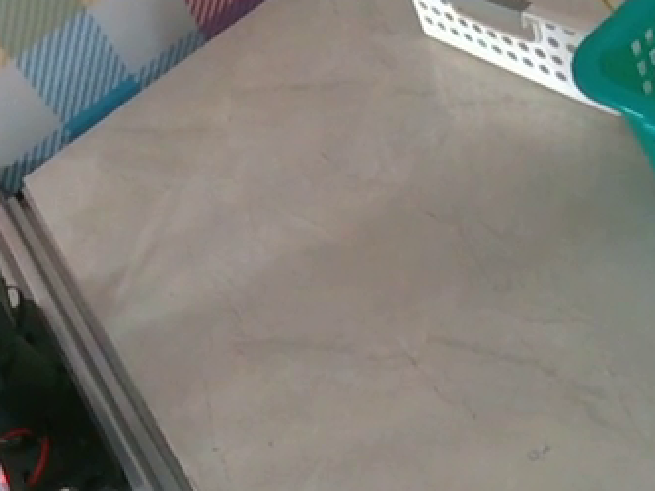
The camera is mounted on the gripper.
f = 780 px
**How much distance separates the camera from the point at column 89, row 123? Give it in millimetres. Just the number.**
793

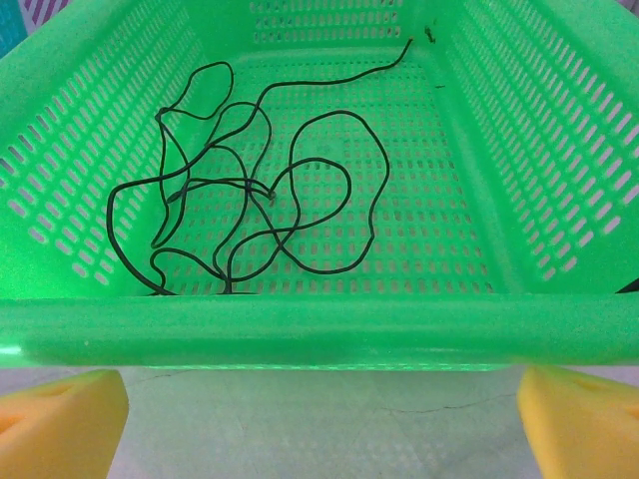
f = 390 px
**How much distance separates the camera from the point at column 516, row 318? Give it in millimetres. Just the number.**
80

